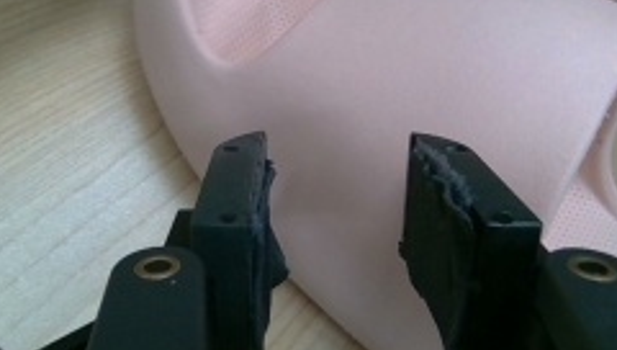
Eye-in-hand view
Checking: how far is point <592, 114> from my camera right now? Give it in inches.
About 4.6 inches
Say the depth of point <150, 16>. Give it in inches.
About 6.0 inches
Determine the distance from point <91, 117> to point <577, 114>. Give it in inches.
About 5.0 inches
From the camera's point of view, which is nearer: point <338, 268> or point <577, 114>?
Point <577, 114>
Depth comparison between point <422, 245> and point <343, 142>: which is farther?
Point <343, 142>
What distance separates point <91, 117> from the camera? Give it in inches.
About 6.4 inches
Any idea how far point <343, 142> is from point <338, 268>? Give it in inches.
About 1.4 inches
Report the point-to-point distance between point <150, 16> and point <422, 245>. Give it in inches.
About 4.0 inches
